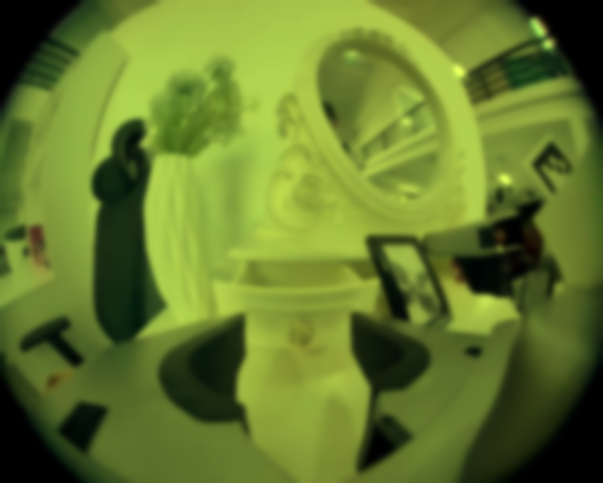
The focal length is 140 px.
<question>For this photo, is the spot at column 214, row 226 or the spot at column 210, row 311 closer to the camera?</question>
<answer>the spot at column 210, row 311</answer>
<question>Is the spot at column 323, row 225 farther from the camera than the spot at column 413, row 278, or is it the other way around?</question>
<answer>the spot at column 323, row 225</answer>
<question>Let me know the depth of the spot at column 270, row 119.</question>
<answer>approximately 0.278 metres</answer>
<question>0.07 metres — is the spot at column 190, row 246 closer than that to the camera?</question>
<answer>nope</answer>
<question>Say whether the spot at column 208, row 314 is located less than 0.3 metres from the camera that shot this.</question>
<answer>yep</answer>
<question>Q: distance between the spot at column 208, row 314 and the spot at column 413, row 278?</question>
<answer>approximately 0.291 metres</answer>
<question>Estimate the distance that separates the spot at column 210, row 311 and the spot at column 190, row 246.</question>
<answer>approximately 0.095 metres</answer>
